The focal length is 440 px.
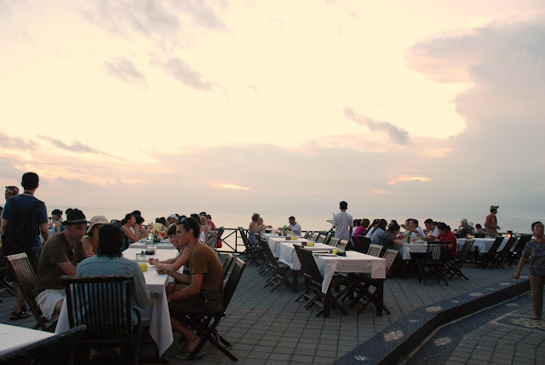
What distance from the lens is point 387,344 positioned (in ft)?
13.7

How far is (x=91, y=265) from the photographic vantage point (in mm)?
3221

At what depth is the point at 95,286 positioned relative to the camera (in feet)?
9.77

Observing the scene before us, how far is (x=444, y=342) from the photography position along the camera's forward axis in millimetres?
4898

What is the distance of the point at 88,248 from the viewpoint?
4.69m

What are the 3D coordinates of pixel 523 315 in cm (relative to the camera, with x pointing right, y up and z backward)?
(367, -194, -639)

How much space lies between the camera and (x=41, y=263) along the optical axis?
12.6 ft

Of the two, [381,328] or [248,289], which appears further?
[248,289]

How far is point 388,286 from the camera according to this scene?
8.31 meters

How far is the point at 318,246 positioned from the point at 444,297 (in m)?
2.45

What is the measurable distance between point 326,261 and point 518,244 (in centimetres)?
934

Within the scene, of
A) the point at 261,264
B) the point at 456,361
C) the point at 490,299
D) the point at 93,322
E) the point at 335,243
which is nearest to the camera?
the point at 93,322

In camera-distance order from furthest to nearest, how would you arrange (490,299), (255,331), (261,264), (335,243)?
(261,264), (335,243), (490,299), (255,331)

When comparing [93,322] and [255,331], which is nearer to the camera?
[93,322]

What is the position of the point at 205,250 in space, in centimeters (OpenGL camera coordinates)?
(-63, -64, -414)

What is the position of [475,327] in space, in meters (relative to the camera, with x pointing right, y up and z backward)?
(2.61, -1.85, -5.62)

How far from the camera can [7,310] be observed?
572 cm

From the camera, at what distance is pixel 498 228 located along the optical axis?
1305 centimetres

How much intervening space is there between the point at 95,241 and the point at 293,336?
2407 millimetres

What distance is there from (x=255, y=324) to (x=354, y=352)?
1.65 m

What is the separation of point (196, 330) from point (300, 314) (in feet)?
6.18

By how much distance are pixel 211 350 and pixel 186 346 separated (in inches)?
11.1

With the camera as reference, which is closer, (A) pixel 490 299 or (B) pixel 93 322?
(B) pixel 93 322
